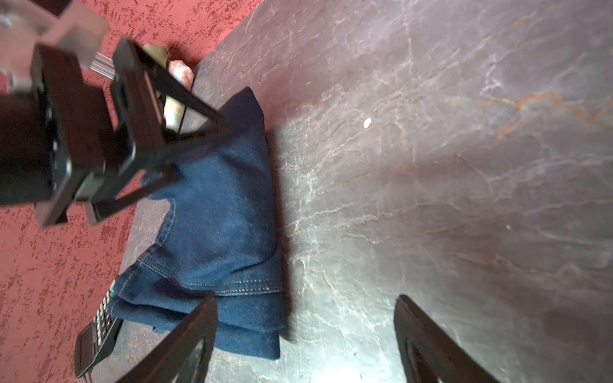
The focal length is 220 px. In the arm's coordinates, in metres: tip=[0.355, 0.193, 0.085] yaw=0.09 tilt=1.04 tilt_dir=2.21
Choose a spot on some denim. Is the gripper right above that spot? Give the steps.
Denim: pixel (214, 253)
Where the gripper would land: (375, 298)
Gap right in the image ≈ -0.130 m
Gap up in the image ≈ 0.031 m
Image right, in the arm's axes = (cos(yaw), sin(yaw)) = (cos(0.09), sin(0.09)) = (0.996, 0.090)
Image up, in the arm's axes = (-sin(yaw), cos(yaw)) = (-0.090, 0.996)
Move = gap right × image right + gap up × image up = -0.130 × (0.996, 0.090) + 0.031 × (-0.090, 0.996) = (-0.132, 0.019) m
Goal = tip + move = (0.355, 0.193) + (-0.132, 0.019) = (0.223, 0.212) m
Length of the move = √((-0.132)² + 0.019²) = 0.133 m
Lined up (within 0.02 m)? 0.133 ≥ 0.02, so no
